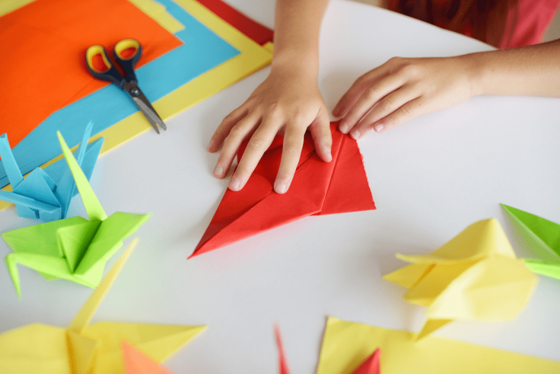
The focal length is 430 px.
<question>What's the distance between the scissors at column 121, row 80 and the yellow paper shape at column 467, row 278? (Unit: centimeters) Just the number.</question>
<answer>40.8</answer>
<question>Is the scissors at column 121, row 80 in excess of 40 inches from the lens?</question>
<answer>No.</answer>
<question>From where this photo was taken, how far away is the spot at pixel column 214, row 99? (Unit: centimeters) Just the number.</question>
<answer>48.1</answer>
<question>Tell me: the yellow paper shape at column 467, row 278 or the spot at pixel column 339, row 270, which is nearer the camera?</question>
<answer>yellow paper shape at column 467, row 278</answer>
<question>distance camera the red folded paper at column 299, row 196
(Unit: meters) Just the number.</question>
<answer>0.405</answer>
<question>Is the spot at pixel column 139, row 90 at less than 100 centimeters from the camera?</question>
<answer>Yes.</answer>
